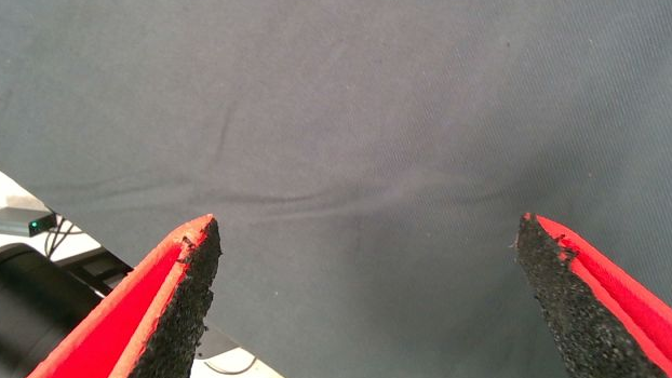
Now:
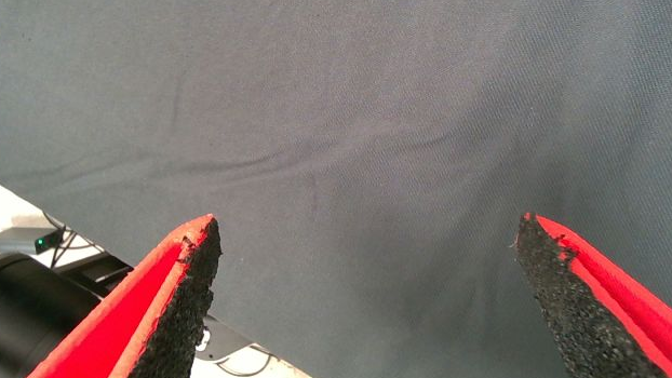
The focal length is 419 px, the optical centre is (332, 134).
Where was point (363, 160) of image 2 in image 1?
[412, 208]
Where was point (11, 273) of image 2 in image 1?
[14, 266]
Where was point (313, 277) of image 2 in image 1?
[348, 317]
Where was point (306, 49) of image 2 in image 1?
[364, 93]
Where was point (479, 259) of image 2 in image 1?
[519, 316]
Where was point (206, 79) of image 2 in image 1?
[258, 112]
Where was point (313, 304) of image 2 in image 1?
[345, 344]
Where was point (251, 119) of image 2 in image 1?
[300, 156]
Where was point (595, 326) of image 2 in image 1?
on the gripper
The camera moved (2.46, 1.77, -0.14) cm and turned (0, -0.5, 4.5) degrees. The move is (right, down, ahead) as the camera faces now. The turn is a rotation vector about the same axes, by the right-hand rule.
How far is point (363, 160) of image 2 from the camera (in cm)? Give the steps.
In image 1: (412, 208)
Lens distortion: small
With the camera's turn undone = (412, 208) rotated by (0, 0.5, -4.5) degrees = (421, 201)
Shift in x = 421 - 363 = 58 px
Pixels from centre = 421 - 332 = 89 px
Depth = (focal length * move right - pixels from centre * move ahead) / shift = (419 * 2.46 - 89 * (-0.14)) / 58 = (1030.74 - (-12.46)) / 58 = 1043.2 / 58 = 18.0 cm
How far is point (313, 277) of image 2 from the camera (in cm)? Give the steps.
In image 1: (348, 317)
Lens distortion: small
With the camera's turn undone = (348, 317) rotated by (0, 0.5, -4.5) degrees = (366, 315)
Shift in x = 366 - 313 = 53 px
Pixels from centre = 366 - 332 = 34 px
Depth = (focal length * move right - pixels from centre * move ahead) / shift = (419 * 2.46 - 34 * (-0.14)) / 53 = (1030.74 - (-4.76)) / 53 = 1035.5 / 53 = 19.5 cm
